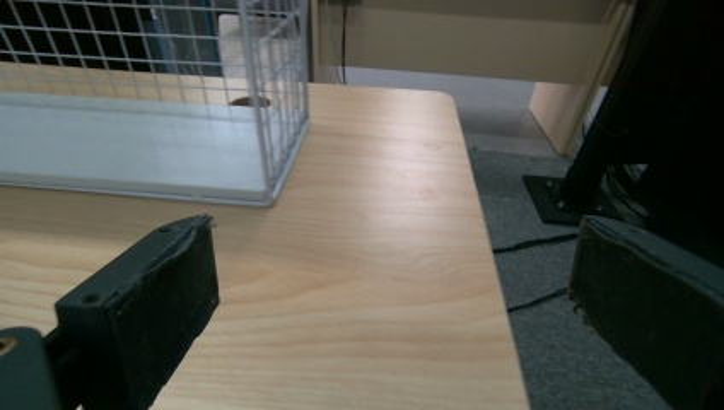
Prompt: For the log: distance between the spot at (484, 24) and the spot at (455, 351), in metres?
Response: 1.499

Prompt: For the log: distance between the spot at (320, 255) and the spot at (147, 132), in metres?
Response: 0.259

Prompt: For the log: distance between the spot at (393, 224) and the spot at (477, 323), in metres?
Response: 0.094

